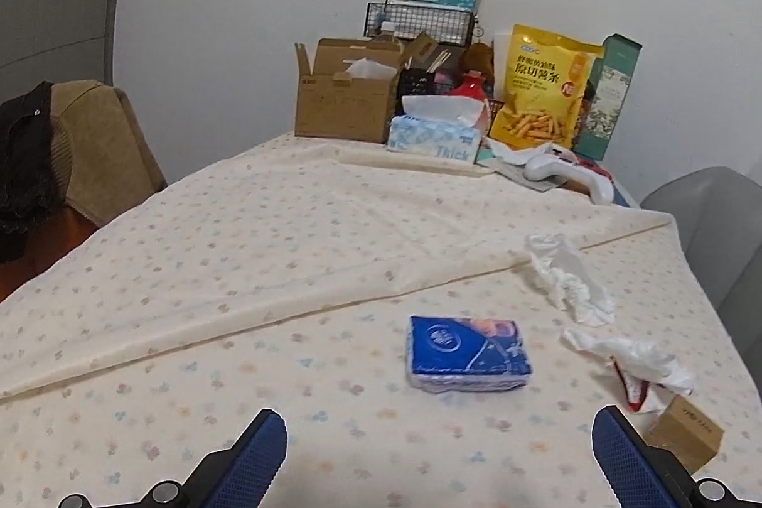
Okay, so there's the cardboard box at 344,97. Is the blue tissue pack closer to the camera than that, or farther? Answer in JSON.
Answer:
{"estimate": "closer"}
If the yellow snack bag at 541,87 stays put, does the small brown carton at 686,432 need a nudge closer to the camera or farther from the camera to meet it? Answer in JSON.
Answer:
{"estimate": "farther"}
Which direction on screen, down or up, brings the small brown carton at 686,432 to the blue tissue pack? Answer in JSON.
Answer:
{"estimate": "up"}
Taking the crumpled white tissue as the reference point, is the small brown carton at 686,432 to the right or to the left in the picture? Answer in JSON.
Answer:
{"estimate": "right"}
To get to the yellow snack bag at 541,87 in this view, which way must the cardboard box at 344,97 slide, left or right? Answer in JSON.
Answer:
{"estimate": "right"}
